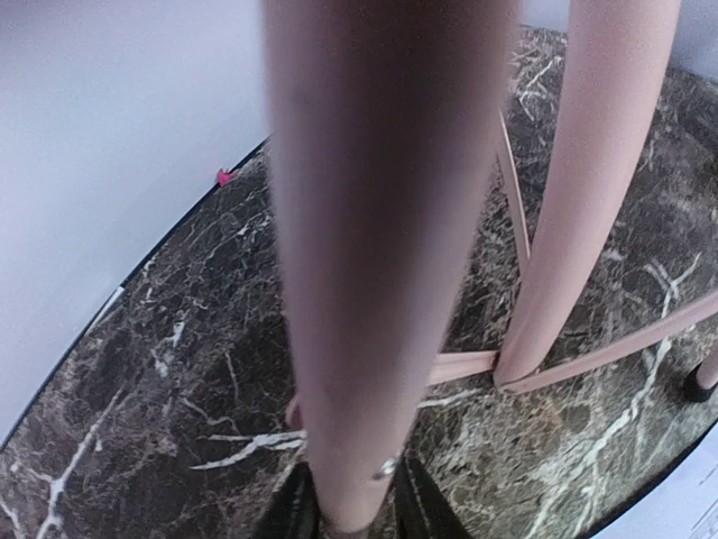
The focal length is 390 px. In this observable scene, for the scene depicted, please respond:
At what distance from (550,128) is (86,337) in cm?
44.5

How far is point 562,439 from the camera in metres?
0.16

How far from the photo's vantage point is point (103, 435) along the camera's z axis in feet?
0.71

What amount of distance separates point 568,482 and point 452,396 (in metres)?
0.08

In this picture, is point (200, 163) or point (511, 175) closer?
point (511, 175)

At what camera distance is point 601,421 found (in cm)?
16.1

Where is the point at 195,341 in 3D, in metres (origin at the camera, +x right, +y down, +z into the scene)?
(-0.105, 0.048, 0.247)

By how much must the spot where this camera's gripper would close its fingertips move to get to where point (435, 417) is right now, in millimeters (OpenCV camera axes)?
(42, 22, 95)

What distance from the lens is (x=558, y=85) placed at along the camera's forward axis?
0.34m

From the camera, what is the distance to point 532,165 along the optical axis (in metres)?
0.28

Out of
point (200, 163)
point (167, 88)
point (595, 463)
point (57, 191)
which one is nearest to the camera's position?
point (595, 463)

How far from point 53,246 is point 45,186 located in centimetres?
5.2

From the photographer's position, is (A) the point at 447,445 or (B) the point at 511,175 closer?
(A) the point at 447,445

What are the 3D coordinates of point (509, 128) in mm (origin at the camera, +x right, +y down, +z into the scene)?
(142, -126, 307)

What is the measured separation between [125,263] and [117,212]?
5.1 centimetres

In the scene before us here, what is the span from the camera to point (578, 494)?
5.67 inches

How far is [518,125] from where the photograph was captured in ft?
1.01

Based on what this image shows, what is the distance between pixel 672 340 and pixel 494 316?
11.8cm

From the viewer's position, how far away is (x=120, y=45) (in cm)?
23.8

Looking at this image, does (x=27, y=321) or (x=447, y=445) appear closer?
(x=447, y=445)

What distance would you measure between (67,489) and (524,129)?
0.47 metres

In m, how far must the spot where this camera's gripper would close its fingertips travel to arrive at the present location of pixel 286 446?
0.12

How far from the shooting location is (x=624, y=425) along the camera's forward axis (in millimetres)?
156

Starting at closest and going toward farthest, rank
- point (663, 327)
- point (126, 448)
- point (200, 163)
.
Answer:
1. point (663, 327)
2. point (126, 448)
3. point (200, 163)

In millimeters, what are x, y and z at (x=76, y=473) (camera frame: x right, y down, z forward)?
(-196, 145, 201)

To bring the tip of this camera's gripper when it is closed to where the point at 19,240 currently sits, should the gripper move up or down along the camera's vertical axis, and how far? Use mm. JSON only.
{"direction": "up", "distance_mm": 78}

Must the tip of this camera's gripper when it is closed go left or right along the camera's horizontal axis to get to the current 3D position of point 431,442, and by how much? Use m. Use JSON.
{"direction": "right", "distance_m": 0.039}
